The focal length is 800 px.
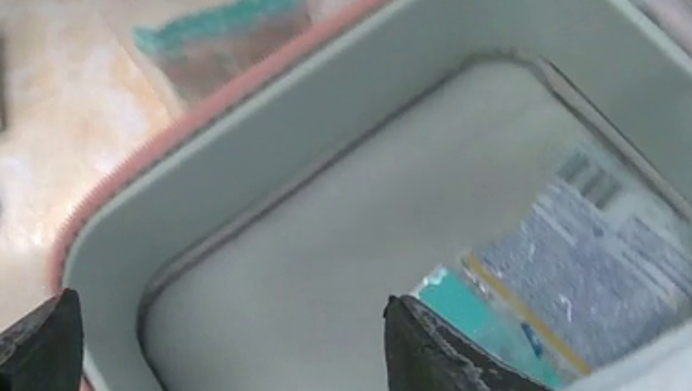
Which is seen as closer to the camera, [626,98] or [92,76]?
[626,98]

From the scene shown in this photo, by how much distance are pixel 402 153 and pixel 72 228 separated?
0.468 feet

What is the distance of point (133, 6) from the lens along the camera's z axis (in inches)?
15.41

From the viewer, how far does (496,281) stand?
1.004 feet

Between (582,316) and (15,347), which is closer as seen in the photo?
(15,347)

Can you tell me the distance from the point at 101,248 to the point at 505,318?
5.93 inches

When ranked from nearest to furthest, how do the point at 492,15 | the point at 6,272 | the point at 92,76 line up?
the point at 492,15, the point at 6,272, the point at 92,76

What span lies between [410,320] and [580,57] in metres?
0.21

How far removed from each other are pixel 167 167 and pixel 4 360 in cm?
17.3

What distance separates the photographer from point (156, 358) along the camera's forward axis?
0.32m

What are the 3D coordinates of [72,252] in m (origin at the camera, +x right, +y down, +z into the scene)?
(-0.094, 0.020, 0.264)

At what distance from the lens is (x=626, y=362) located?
280mm

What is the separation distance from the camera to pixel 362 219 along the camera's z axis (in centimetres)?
33.3

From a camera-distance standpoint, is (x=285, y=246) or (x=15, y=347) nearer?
(x=15, y=347)

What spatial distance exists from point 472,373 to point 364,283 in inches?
8.55

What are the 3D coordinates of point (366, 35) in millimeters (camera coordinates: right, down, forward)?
(6, -56, 282)

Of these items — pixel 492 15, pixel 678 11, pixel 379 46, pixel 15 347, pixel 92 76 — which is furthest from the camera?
pixel 92 76

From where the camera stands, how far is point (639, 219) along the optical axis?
1.001 ft

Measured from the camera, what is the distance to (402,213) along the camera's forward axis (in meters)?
0.33

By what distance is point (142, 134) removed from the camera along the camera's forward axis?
1.203ft

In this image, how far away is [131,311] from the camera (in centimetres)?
31.9

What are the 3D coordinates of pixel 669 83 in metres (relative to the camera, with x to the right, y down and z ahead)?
(0.106, -0.037, 0.277)

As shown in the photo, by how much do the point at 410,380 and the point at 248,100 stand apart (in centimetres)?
16.7
